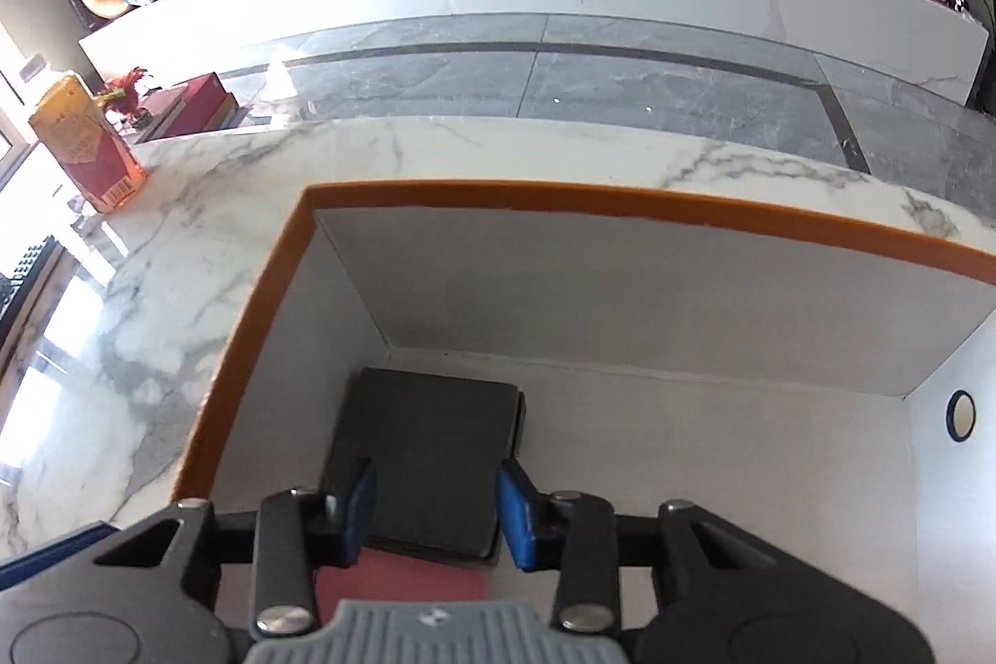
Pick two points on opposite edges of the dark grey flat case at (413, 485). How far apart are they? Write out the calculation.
Actual size ≈ 7.5 cm
Edges: (400, 551), (436, 375)
Size in pixels = √((436 − 400)² + (551 − 375)²) = 180 px
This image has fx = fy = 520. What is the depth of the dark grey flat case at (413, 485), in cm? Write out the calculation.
Depth = focal length × actual size ÷ size in pixels = 520 × 7.5 ÷ 180 = 21.7 cm
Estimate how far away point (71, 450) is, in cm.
29.2
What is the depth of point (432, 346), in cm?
26.0
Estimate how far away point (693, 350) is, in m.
0.208
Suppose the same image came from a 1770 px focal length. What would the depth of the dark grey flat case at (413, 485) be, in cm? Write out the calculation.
Depth = focal length × actual size ÷ size in pixels = 1770 × 7.5 ÷ 180 = 73.8 cm
